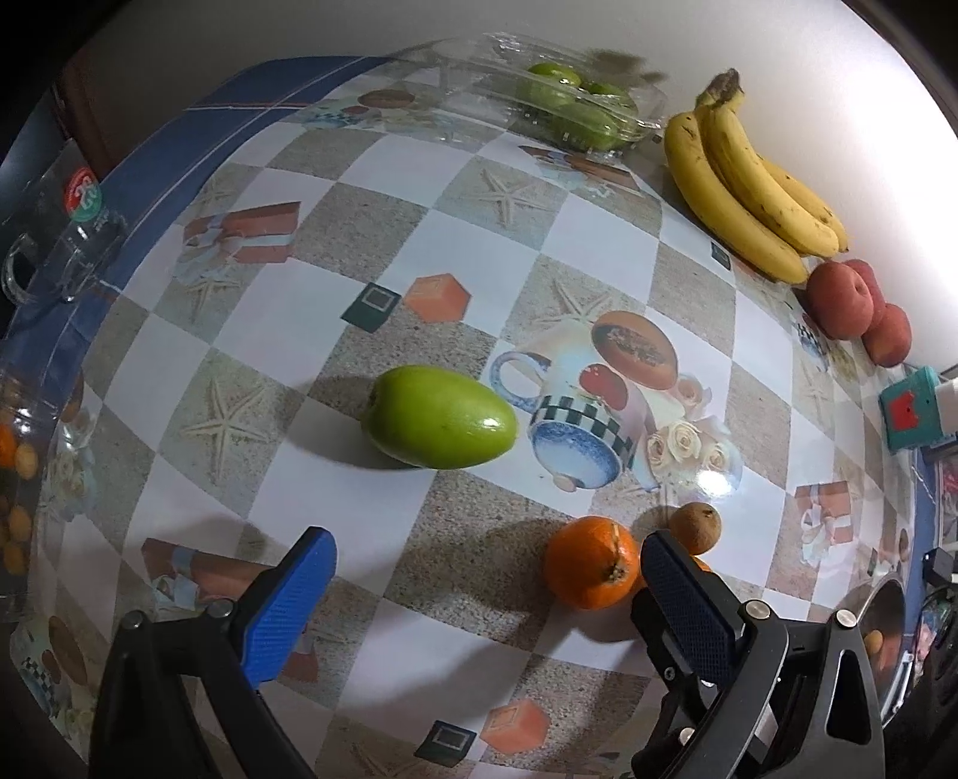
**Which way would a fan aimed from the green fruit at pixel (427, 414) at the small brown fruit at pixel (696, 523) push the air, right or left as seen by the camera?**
right

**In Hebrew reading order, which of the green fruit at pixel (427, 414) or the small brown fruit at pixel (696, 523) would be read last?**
the green fruit

